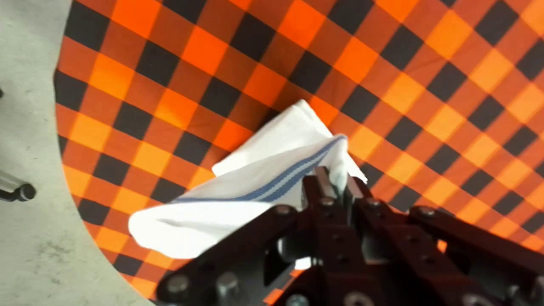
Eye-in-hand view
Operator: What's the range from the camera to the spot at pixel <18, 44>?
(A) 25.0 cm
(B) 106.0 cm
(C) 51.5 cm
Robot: (B)
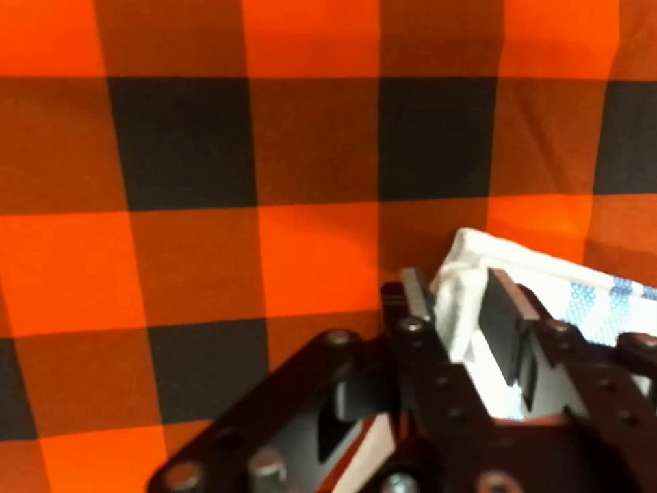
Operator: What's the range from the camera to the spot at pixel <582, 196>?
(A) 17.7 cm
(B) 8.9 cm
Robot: (A)
